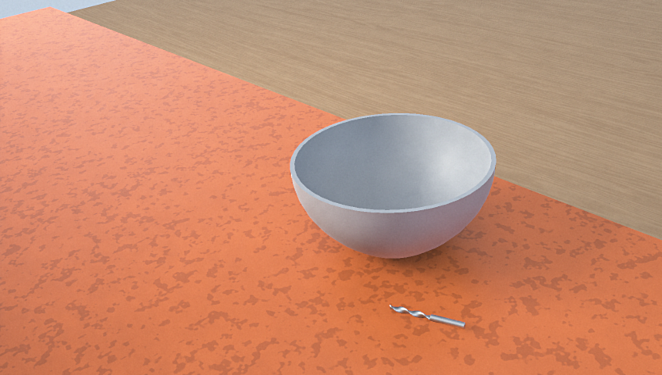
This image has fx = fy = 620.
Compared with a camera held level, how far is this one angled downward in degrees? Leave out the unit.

31

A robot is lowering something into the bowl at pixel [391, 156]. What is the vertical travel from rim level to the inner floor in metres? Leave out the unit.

0.082

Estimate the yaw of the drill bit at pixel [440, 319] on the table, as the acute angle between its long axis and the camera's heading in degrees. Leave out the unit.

62

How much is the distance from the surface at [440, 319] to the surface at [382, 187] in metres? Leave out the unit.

0.176

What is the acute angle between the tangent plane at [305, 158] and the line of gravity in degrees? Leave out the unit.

8

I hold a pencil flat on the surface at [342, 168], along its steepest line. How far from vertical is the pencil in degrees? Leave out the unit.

30

